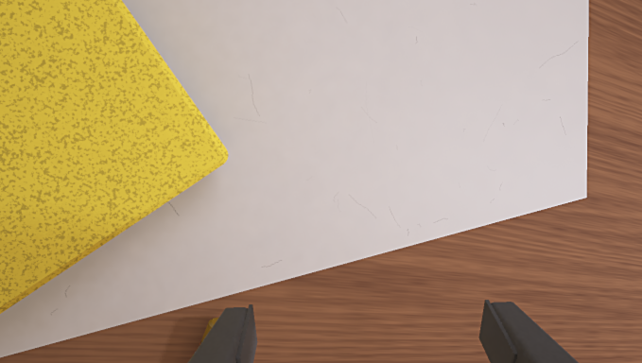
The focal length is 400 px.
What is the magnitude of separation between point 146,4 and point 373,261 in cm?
14.2

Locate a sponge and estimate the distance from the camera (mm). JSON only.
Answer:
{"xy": [39, 135], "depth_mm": 109}

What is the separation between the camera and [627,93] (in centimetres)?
22.1

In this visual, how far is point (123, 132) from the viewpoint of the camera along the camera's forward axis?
0.116m

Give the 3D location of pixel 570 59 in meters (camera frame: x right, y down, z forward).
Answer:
(0.130, -0.064, 0.203)

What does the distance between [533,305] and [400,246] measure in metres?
0.099

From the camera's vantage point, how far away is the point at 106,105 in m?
0.113

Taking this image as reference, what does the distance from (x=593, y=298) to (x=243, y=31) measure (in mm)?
252

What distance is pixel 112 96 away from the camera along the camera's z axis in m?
0.113

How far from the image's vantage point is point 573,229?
22.7cm

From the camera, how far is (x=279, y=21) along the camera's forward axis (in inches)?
6.08

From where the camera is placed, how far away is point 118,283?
15.4 cm

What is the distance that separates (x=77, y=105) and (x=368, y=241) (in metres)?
0.128

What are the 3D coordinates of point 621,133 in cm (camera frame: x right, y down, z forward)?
(17.2, -2.7, 22.5)

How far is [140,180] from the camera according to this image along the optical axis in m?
0.120
